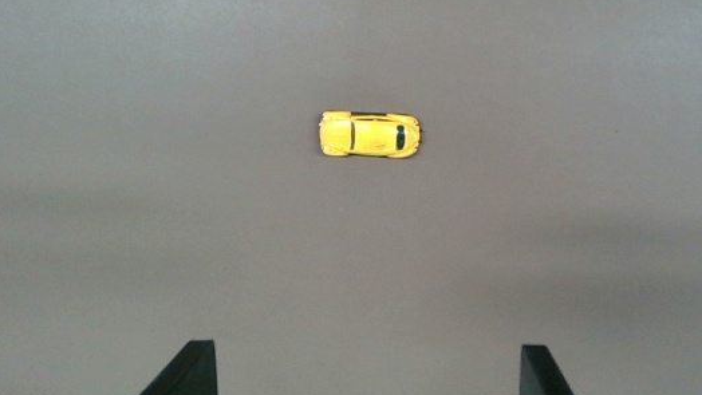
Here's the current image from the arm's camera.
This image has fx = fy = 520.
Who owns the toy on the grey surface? Can't tell from the photo
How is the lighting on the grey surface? The lighting is soft and slightly uneven, with some faint darker patches on the surface.
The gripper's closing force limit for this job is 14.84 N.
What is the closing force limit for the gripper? 14.84 N
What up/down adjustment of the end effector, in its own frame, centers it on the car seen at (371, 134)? up 50 mm
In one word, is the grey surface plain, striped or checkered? Plain
